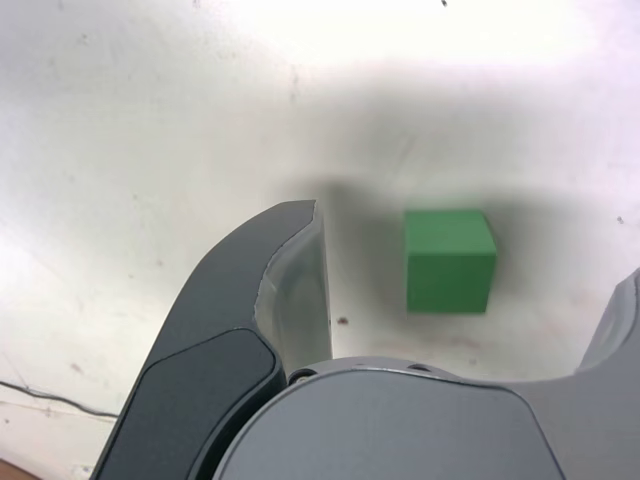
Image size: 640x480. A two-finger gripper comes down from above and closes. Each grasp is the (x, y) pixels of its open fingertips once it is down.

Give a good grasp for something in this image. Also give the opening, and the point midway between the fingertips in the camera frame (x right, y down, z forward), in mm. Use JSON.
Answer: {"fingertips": [[381, 247], [501, 251]], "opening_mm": 63, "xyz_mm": [67, 5, 212]}

